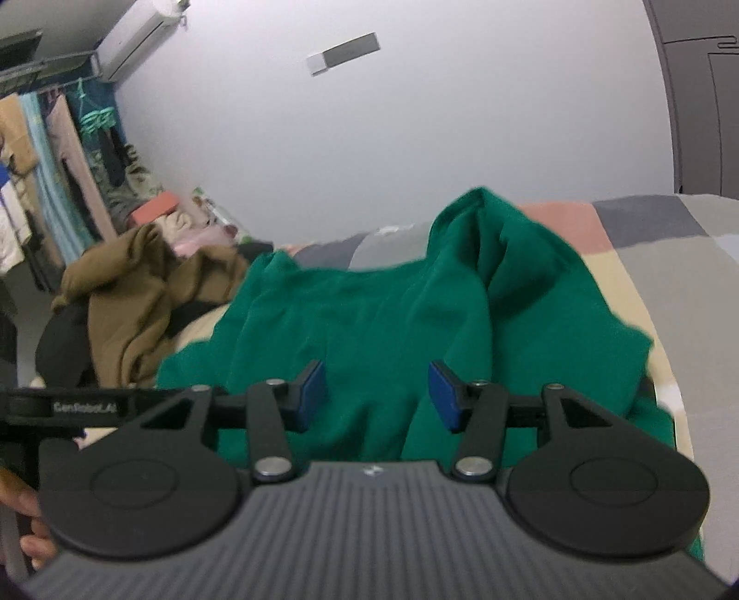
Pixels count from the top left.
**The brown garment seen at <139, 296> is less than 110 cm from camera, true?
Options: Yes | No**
Yes

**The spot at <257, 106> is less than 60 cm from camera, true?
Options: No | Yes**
No

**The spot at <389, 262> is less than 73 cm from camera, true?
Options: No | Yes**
Yes

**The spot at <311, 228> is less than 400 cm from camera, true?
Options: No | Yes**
Yes

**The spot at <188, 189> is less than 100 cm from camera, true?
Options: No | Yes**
No

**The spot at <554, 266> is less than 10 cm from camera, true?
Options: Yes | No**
No

